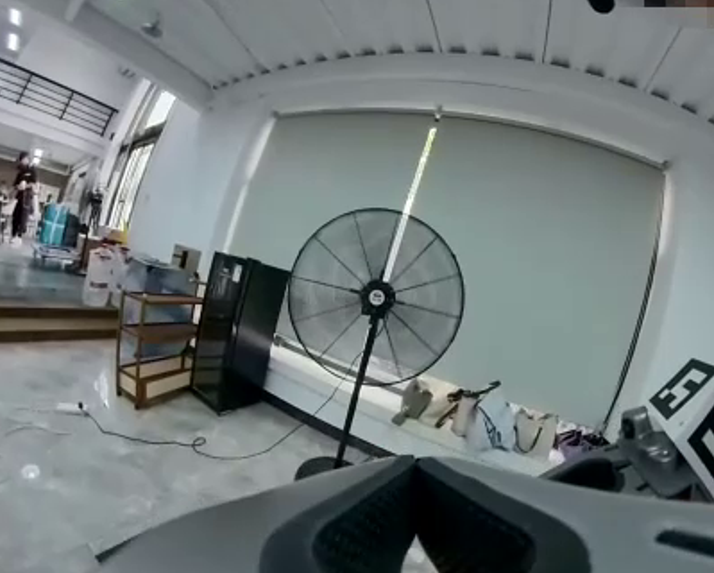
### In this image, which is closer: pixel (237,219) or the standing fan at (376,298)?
The standing fan at (376,298).

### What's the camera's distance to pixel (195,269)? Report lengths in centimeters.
~262.2 centimeters.

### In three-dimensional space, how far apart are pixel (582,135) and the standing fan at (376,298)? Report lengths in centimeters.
~185.9 centimeters.

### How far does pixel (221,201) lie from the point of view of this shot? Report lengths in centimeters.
~263.0 centimeters.

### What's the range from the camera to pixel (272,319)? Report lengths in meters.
~2.008 meters.

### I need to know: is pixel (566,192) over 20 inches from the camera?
Yes.

